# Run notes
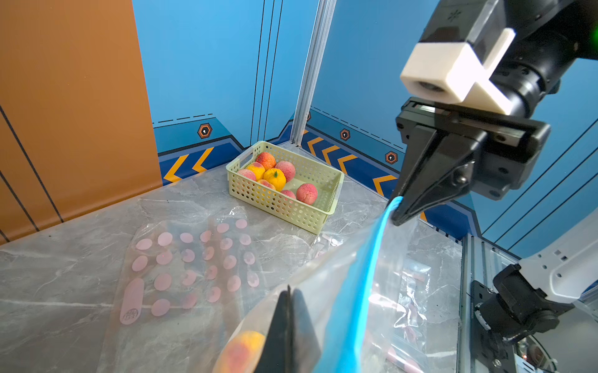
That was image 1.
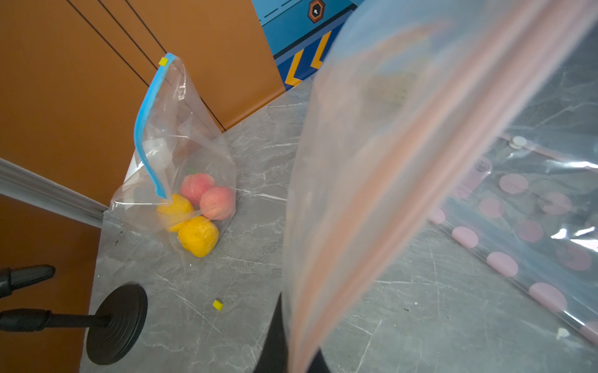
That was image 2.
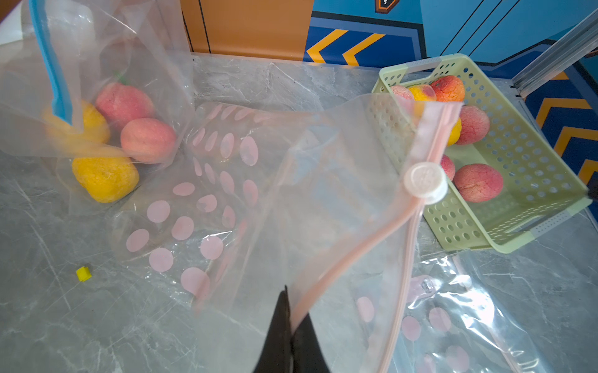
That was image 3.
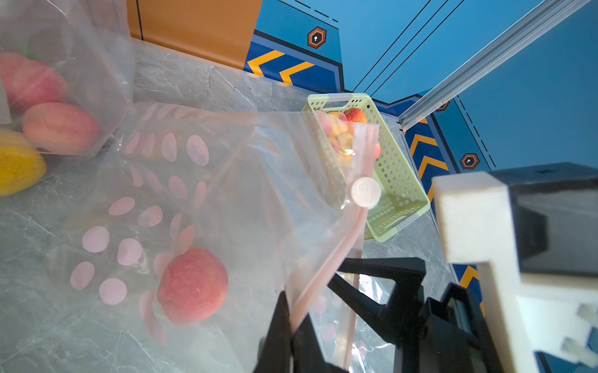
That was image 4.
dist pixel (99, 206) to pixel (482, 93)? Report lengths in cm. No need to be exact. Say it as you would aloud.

Eighty-eight centimetres

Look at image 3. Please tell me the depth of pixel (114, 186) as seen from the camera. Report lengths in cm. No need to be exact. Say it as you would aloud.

Twenty-six centimetres

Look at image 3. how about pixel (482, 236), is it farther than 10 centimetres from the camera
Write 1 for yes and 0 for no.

1

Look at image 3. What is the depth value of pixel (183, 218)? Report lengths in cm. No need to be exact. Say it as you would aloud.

Twenty-nine centimetres

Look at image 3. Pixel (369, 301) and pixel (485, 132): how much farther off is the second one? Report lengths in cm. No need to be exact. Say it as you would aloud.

Nine centimetres

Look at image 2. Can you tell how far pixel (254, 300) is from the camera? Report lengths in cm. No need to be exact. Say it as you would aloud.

Thirty-two centimetres

